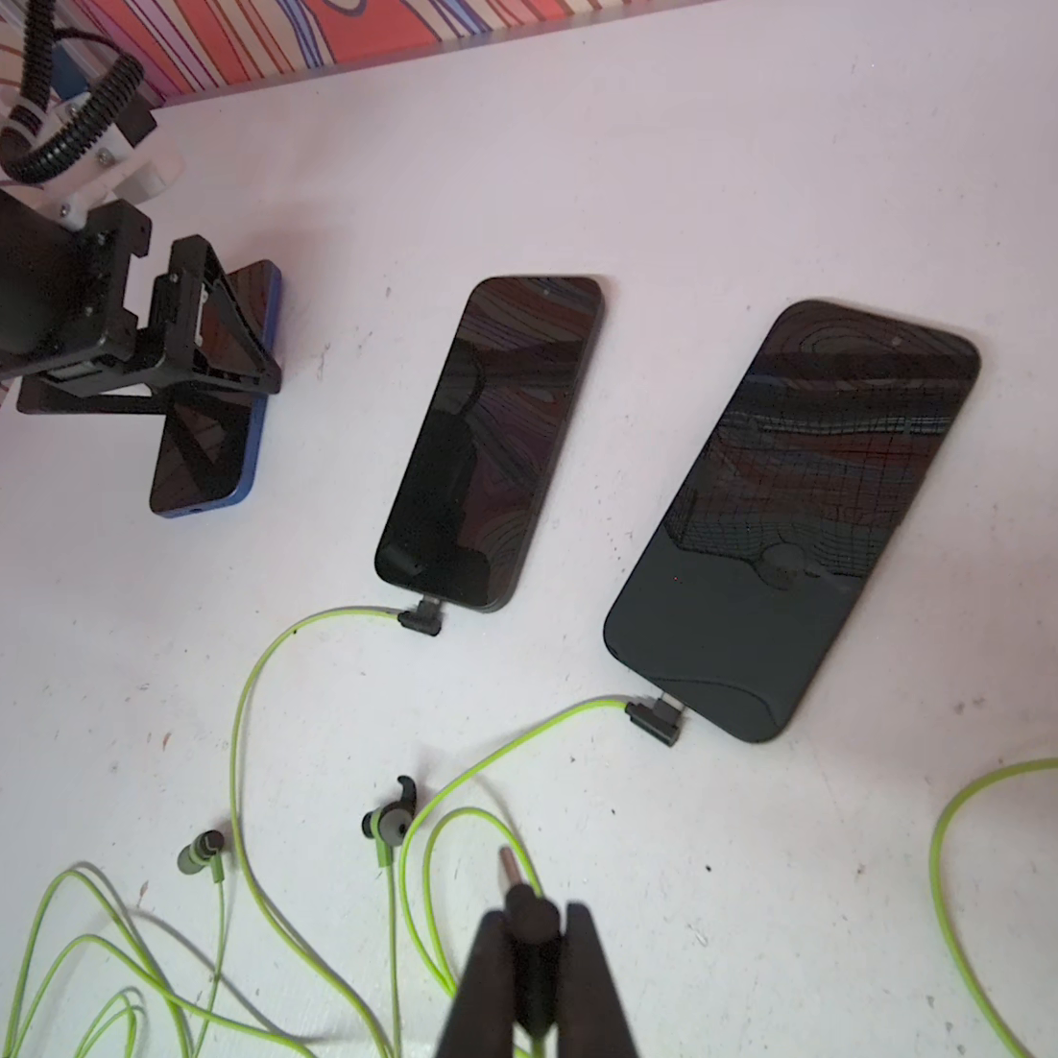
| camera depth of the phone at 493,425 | 292mm |
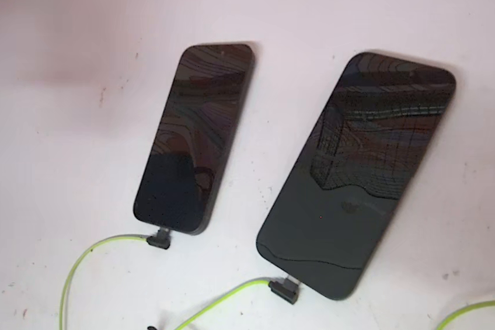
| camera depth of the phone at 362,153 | 253mm |
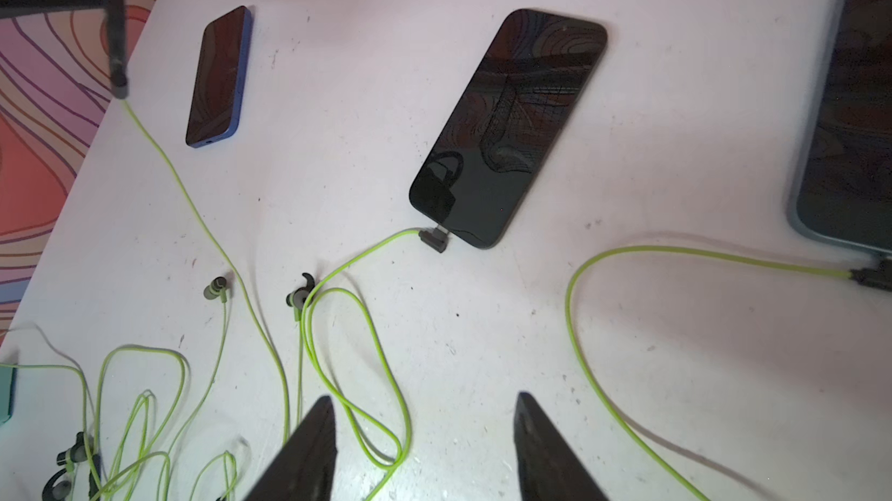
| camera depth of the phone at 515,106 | 236mm |
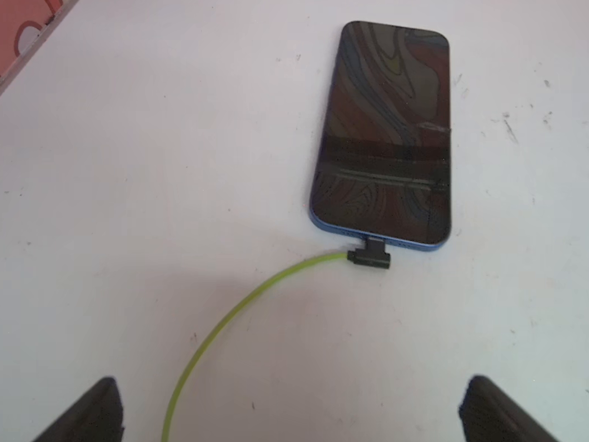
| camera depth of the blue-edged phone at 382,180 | 195mm |
